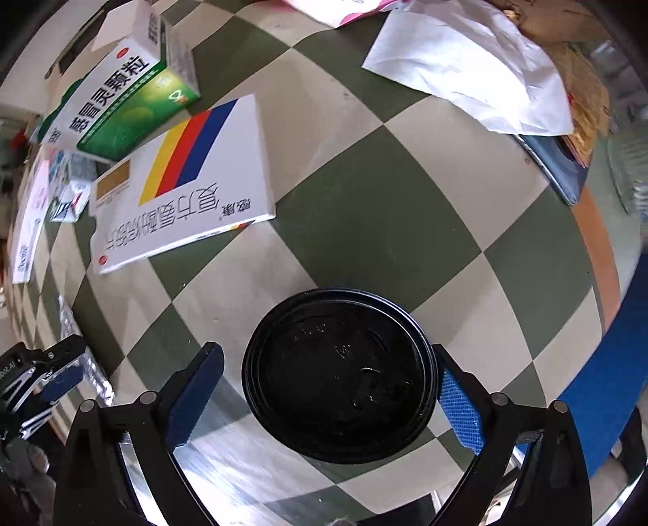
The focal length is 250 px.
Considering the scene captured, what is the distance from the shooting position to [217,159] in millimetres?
109

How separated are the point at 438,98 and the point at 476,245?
8.4 centimetres

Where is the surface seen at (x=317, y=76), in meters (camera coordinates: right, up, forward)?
(-0.002, 0.112, 0.108)

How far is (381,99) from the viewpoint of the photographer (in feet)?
0.35

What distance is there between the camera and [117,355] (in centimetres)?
14.0

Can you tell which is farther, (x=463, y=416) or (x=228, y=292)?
(x=228, y=292)

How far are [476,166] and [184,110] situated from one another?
17.9 cm

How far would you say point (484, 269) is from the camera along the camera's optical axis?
0.11 m

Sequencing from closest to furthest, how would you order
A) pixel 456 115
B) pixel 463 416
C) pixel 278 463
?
pixel 463 416 < pixel 456 115 < pixel 278 463

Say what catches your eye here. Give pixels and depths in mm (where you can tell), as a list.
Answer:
- white tissue [474, 68]
- green medicine box [118, 109]
- black round plastic lid [340, 376]: 95 mm

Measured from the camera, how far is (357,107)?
0.11 meters

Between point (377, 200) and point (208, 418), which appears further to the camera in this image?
point (208, 418)

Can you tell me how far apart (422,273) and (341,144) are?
7.4 centimetres

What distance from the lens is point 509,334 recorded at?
10.7cm

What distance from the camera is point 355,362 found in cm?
9.6

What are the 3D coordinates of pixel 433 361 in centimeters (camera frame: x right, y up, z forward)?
(4.4, -3.4, 8.7)

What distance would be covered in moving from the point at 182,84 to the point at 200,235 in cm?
9.6

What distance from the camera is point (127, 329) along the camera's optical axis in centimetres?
13.5
